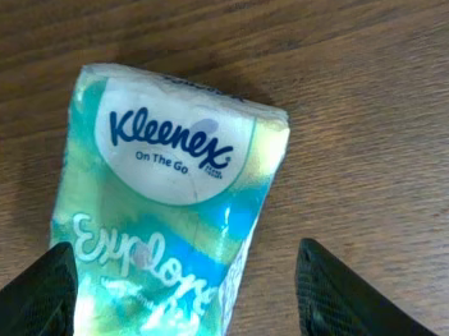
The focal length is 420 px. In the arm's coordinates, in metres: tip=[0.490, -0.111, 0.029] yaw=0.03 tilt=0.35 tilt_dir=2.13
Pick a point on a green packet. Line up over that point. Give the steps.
Green packet: pixel (175, 147)
Going straight down, the gripper lands at: (185, 261)
Offset right in the picture ~ -0.003 m
Offset up in the picture ~ 0.026 m
Picture right, in the arm's axes = (cos(yaw), sin(yaw)) = (cos(0.03), sin(0.03)) = (1.000, 0.030)
Picture up, in the arm's axes = (-sin(yaw), cos(yaw)) = (-0.030, 1.000)
Move = offset right * picture right + offset up * picture up = -0.003 * (1.000, 0.030) + 0.026 * (-0.030, 1.000) = (-0.004, 0.026) m
Goal = tip + move = (0.490, -0.111) + (-0.004, 0.026) = (0.486, -0.085) m
Distance to move = sqrt((-0.004)**2 + 0.026**2) = 0.026 m
Lined up before the move (within 0.02 m)? 0.026 >= 0.02, so no
